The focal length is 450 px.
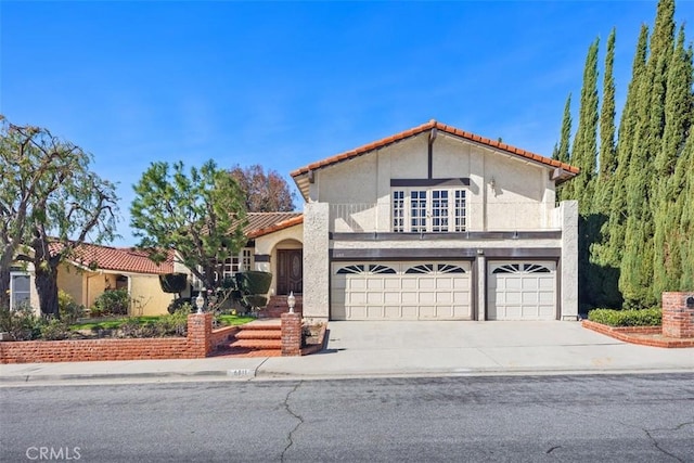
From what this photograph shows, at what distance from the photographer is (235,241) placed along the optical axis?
16094 millimetres

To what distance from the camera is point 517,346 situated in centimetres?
1095

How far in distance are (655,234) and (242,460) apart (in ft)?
46.1

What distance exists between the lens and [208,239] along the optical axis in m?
15.8

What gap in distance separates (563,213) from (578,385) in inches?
356

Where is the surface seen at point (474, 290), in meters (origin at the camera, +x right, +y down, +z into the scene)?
(4.31, 1.98, 15.24)

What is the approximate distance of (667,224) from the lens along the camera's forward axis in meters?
13.4

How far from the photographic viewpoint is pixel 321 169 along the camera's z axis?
53.7 ft

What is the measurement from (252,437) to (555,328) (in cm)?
1094

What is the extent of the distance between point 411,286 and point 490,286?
2685 millimetres

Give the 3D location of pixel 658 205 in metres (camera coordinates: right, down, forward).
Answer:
(9.77, -0.82, 14.12)

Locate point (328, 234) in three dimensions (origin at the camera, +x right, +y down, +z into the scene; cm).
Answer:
(-65, 11, 1534)

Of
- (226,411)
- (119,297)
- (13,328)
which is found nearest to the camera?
(226,411)

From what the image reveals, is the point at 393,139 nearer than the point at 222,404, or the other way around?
the point at 222,404

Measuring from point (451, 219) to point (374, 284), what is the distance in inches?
148

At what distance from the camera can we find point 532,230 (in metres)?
15.6

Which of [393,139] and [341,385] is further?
[393,139]

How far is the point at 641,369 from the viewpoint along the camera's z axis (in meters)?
8.74

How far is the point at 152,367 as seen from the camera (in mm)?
9344

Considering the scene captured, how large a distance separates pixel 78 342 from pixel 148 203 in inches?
252

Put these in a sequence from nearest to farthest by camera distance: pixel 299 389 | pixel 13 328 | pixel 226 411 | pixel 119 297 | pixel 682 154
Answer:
pixel 226 411 < pixel 299 389 < pixel 13 328 < pixel 682 154 < pixel 119 297

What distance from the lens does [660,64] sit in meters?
16.0

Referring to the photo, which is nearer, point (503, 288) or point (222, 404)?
point (222, 404)
